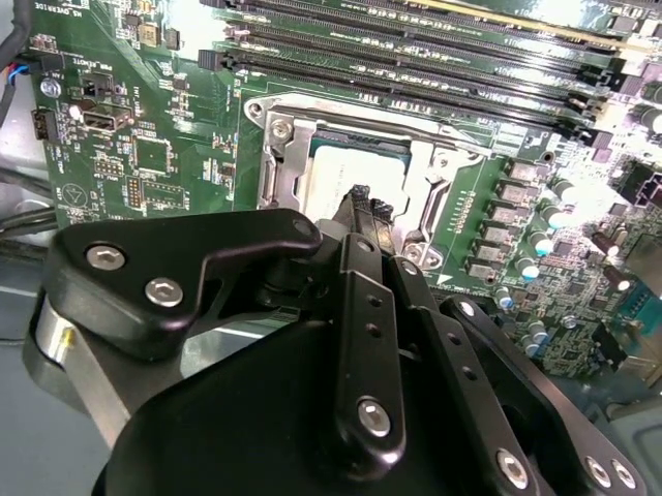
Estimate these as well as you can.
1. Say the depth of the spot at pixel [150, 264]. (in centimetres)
7.6 centimetres
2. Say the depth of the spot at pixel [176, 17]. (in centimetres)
15.6 centimetres
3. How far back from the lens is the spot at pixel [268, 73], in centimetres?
16.2 centimetres
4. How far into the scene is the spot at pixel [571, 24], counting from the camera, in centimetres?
14.7 centimetres
